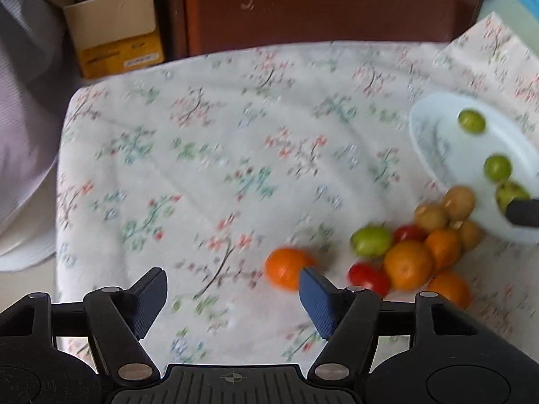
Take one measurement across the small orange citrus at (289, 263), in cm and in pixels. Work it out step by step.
Physical size ≈ 2.8 cm
Endpoints: (274, 284), (300, 249)
Size in pixels = √((300 − 274)² + (284 − 249)²) = 44 px
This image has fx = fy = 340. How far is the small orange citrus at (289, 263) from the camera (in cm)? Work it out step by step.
Depth = focal length × physical size / size in pixels = 340 × 2.8 / 44 = 21.6 cm
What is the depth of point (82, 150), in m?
0.280
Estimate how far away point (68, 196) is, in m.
0.251
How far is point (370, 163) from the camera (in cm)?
28.2
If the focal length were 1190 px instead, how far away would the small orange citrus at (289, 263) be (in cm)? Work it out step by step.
Depth = focal length × physical size / size in pixels = 1190 × 2.8 / 44 = 75.7 cm
